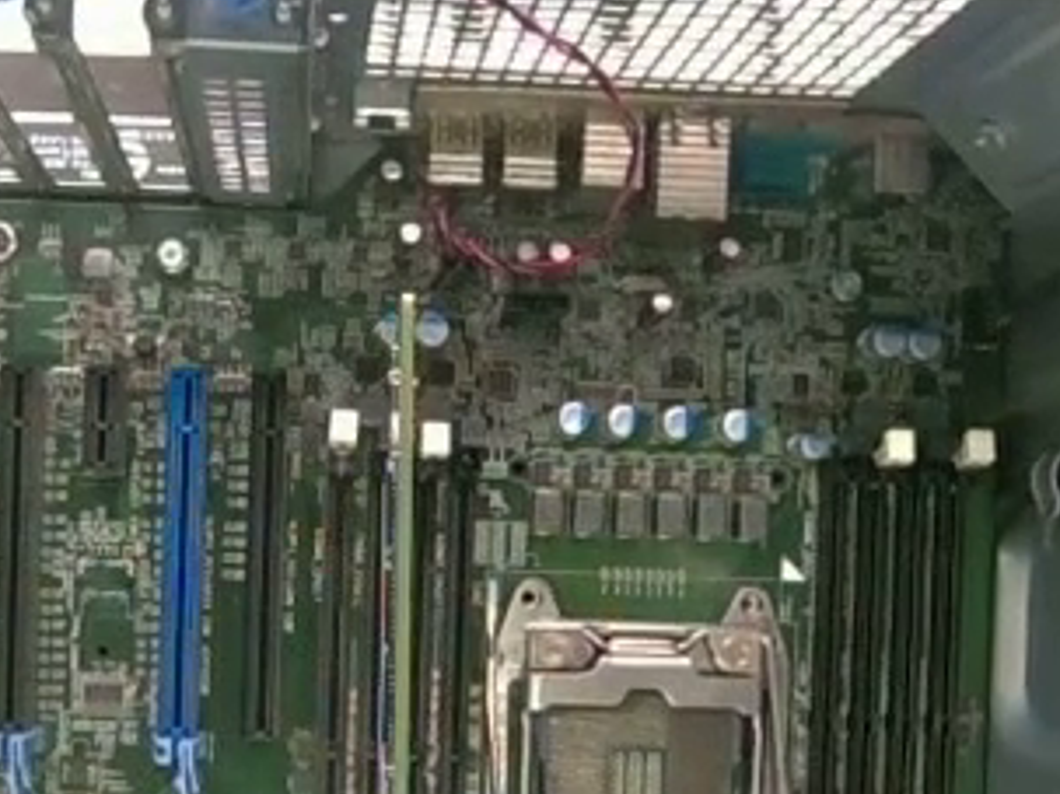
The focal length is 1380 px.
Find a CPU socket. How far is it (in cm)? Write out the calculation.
Position in the image: (638, 774)
Edge pixels: (488, 782), (785, 787)
Span in the image = sqrt((785 - 488)^2 + (787 - 782)^2) = 297 px
True span ≈ 7.7 cm
Depth = focal length * true span / span in the image = 1380 * 7.7 / 297 = 35.8 cm
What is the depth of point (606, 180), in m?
0.323
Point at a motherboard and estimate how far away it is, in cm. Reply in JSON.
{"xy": [166, 529], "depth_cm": 34.4}
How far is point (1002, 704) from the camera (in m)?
0.355
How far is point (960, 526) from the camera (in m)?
0.354
